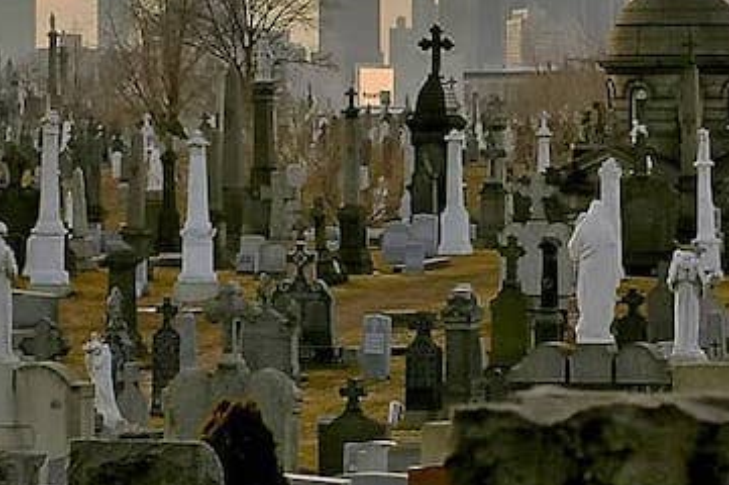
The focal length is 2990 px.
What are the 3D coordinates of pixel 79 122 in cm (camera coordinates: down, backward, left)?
(-275, -6872, 652)

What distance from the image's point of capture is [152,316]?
29187mm

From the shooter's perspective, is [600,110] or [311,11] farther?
[311,11]

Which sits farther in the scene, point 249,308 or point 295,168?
point 295,168

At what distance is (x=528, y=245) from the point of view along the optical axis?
27833 mm

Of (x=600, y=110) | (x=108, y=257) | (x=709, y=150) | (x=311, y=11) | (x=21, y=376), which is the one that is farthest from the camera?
(x=311, y=11)

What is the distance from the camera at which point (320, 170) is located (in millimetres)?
52806

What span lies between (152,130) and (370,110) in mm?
28156

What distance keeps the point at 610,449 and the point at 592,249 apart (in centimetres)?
1878

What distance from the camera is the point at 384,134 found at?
228 ft

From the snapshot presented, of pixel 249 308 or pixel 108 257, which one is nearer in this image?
pixel 249 308

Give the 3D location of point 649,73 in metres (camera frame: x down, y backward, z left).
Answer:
(-2.62, -46.34, -4.42)

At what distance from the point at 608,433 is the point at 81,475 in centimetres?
512

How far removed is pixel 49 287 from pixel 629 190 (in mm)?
8054

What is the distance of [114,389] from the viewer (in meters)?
19.4

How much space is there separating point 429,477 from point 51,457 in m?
2.35

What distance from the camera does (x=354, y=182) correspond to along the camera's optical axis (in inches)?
1686

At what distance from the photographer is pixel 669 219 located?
1442 inches

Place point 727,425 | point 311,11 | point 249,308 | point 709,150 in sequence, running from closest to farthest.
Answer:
point 727,425
point 249,308
point 709,150
point 311,11

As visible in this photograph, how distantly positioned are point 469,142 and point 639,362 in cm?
4374

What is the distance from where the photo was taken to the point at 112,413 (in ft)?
58.8

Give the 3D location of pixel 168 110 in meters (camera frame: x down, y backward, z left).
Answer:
(-2.66, -60.37, 3.94)

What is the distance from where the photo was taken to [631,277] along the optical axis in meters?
36.1
